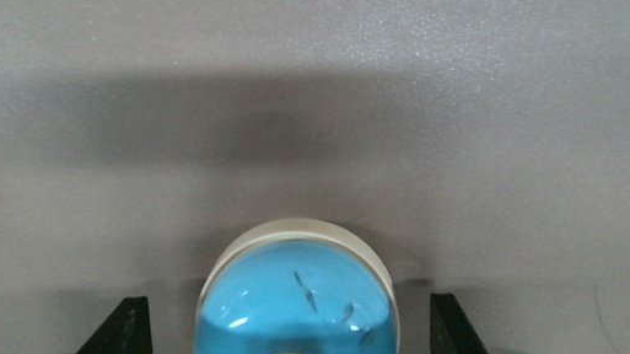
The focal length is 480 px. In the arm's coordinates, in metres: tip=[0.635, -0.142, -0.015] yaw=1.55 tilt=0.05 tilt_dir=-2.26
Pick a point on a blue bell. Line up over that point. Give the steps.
Blue bell: at (297, 333)
Spot straight below the gripper: (289, 304)
Gap right in the image: about 0.007 m
Gap up in the image: about 0.012 m (as if seen from straight overhead; perspective puts the point's pixel below the landing spot)
Image right, in the arm's axes = (cos(yaw), sin(yaw)) = (cos(1.55), sin(1.55)) = (0.021, 1.000)
Image up, in the arm's axes = (-sin(yaw), cos(yaw)) = (-1.000, 0.021)
Move = gap right * image right + gap up * image up = 0.007 * (0.021, 1.000) + 0.012 * (-1.000, 0.021) = (-0.012, 0.007) m
Target = tip + move = (0.635, -0.142) + (-0.012, 0.007) = (0.623, -0.135) m
Length of the move = sqrt((-0.012)^2 + 0.007^2) = 0.014 m
Lined up before moving (within 0.02 m)? 0.014 < 0.02, so yes
